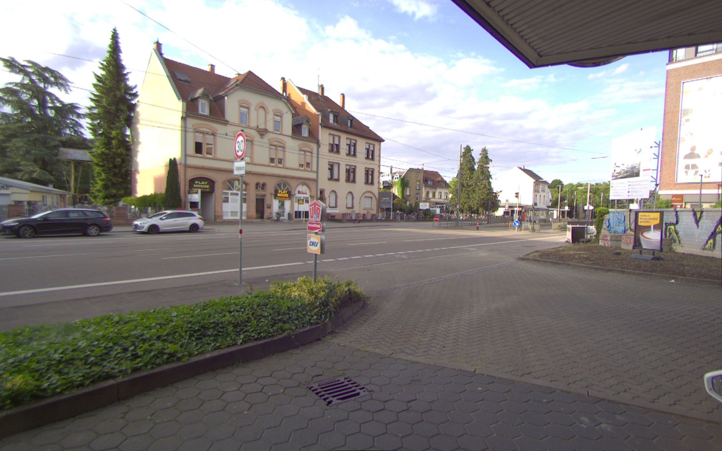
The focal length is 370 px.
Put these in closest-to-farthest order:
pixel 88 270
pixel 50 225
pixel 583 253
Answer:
pixel 88 270, pixel 583 253, pixel 50 225

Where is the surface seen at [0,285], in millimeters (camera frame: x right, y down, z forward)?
(-7548, 1141, 7692)

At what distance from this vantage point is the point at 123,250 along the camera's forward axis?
43.0 feet

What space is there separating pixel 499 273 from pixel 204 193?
3284 cm

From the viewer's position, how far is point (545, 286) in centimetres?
821

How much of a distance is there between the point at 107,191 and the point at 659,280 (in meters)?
45.9

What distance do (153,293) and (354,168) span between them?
43.9 meters

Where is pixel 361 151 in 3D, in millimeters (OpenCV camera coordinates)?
(-318, -10114, 50746)

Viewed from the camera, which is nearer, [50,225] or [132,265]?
[132,265]

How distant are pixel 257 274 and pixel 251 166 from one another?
3070 cm

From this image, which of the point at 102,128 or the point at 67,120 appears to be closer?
the point at 102,128

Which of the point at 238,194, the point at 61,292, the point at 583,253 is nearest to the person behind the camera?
the point at 61,292

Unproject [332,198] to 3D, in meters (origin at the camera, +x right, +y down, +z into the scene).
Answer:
(-3.93, -3.69, 47.32)

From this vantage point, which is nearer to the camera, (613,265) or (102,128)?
(613,265)

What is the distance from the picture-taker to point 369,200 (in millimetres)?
53000

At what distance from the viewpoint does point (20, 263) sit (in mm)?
10026

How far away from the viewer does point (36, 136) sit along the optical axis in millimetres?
60663

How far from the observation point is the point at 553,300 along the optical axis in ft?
22.6

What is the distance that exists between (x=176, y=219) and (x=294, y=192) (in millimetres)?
18348

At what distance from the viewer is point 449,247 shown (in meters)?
18.0

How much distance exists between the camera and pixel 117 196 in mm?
39499

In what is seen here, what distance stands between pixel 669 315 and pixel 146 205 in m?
37.5

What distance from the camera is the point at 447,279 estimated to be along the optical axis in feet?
31.0
